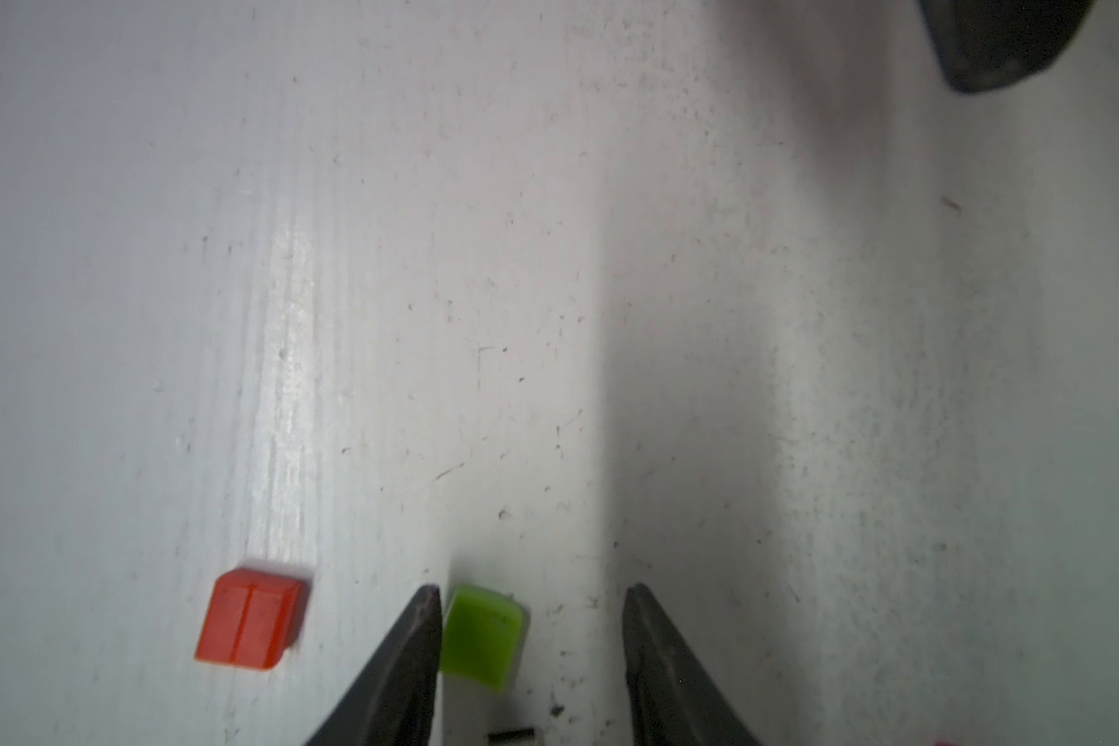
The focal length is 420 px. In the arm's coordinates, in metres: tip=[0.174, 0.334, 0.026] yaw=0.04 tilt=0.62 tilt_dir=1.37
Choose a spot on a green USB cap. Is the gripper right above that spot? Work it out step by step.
Green USB cap: pixel (482, 637)
Where the gripper would land: (525, 584)
Offset right in the image ≈ -0.011 m
Offset up in the image ≈ -0.009 m
Image right, in the arm's axes = (cos(yaw), sin(yaw)) = (cos(0.04), sin(0.04)) = (0.999, 0.040)
Image up, in the arm's axes = (-sin(yaw), cos(yaw)) = (-0.040, 0.999)
Move = offset right × image right + offset up × image up = -0.011 × (0.999, 0.040) + (-0.009) × (-0.040, 0.999) = (-0.011, -0.009) m
New position = tip + move = (0.174, 0.334) + (-0.011, -0.009) = (0.163, 0.325) m
Length of the move = √((-0.011)² + (-0.009)²) = 0.014 m
Lined up (within 0.02 m)? 0.014 < 0.02, so yes
